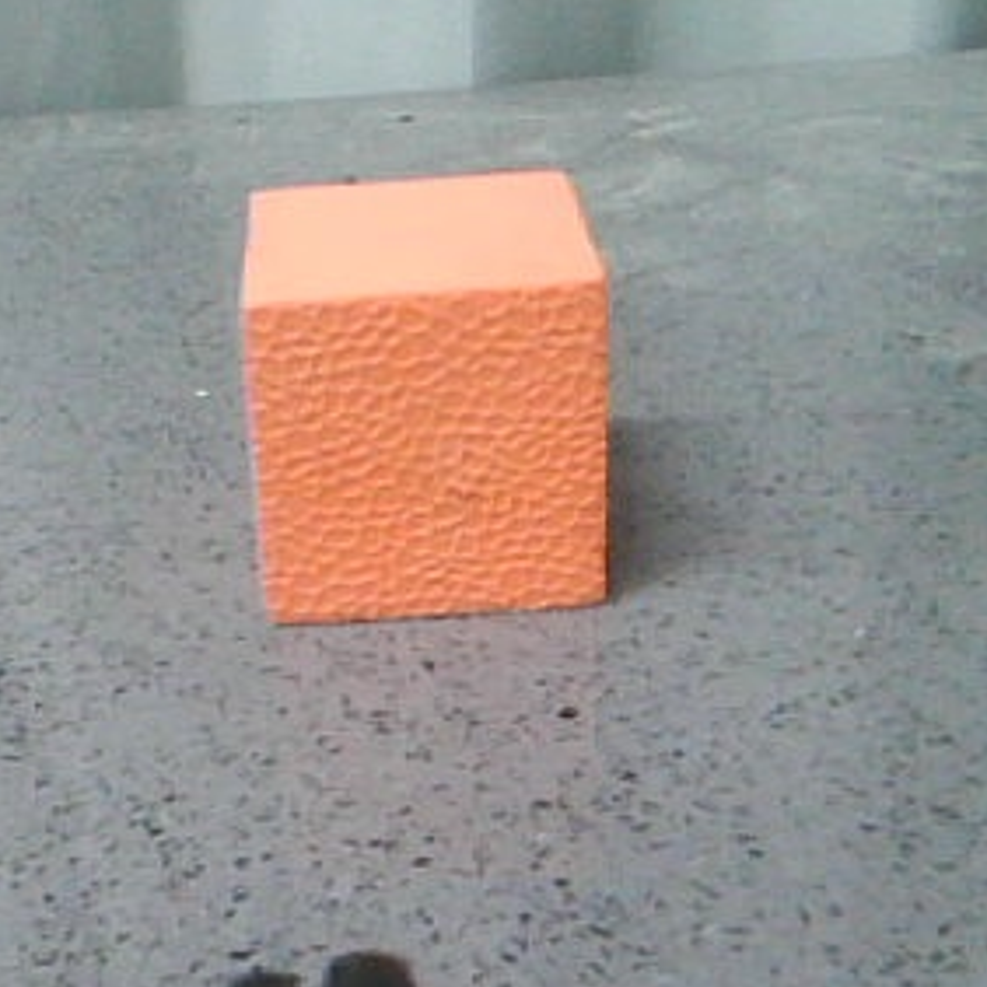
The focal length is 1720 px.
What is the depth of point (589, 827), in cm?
24.7
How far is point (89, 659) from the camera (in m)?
0.297
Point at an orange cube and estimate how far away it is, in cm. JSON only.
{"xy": [432, 393], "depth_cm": 28.0}
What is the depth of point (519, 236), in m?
0.291
